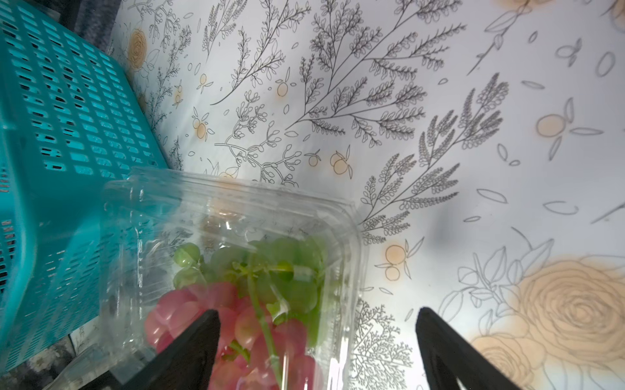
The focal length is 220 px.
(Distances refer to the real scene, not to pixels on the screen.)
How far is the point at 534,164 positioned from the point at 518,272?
0.047 m

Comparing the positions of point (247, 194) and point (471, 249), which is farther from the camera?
point (247, 194)

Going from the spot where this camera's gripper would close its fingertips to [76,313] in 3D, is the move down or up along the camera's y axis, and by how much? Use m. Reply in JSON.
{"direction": "down", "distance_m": 0.059}

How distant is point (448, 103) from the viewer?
0.369 ft

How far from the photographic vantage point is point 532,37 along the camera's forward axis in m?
0.097

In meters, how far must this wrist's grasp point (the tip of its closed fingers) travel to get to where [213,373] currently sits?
0.061

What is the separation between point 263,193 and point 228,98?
0.082 meters

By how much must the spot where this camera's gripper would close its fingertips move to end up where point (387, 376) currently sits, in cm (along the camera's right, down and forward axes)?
(4.4, 5.4, 4.1)

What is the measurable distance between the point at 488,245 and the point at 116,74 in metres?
0.358

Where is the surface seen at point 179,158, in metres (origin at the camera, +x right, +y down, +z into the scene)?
(-0.136, -0.036, 0.219)

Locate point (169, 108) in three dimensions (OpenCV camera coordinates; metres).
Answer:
(-0.149, -0.084, 0.223)

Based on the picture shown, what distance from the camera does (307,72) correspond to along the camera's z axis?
14.8 centimetres

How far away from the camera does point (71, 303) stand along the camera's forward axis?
7.97 inches

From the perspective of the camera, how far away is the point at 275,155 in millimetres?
165

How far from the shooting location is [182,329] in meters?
0.127

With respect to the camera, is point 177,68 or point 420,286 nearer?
point 420,286

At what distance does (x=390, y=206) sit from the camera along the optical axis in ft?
0.423

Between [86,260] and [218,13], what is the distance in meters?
0.216

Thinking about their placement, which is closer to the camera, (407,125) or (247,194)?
(407,125)

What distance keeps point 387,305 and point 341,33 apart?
0.159m

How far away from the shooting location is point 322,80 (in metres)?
0.144

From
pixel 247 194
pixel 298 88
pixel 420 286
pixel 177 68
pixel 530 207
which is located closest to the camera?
pixel 530 207

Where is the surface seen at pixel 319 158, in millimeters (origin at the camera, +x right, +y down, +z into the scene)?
(3, -24, 148)

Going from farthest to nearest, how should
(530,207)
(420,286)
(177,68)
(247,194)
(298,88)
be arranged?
(177,68), (247,194), (298,88), (420,286), (530,207)

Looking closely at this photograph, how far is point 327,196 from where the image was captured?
14.7 cm

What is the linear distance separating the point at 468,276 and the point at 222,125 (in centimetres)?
20.0

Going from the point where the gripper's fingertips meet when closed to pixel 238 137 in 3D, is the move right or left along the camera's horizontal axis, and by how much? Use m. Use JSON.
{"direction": "left", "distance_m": 0.064}
